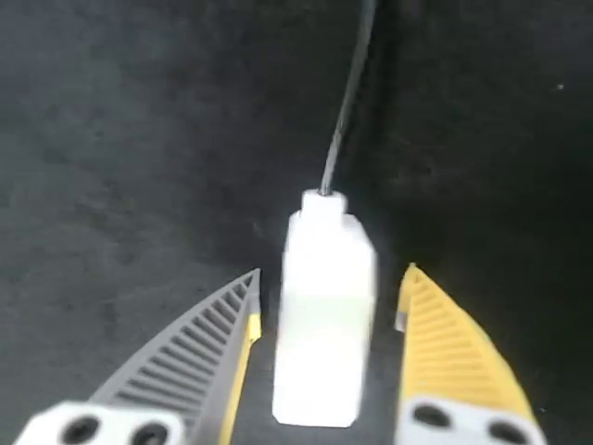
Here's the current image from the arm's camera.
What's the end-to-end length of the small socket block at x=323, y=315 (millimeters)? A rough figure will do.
68 mm.

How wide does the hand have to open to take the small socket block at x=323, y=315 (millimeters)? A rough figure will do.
25 mm.

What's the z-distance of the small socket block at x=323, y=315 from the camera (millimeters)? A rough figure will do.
113 mm.

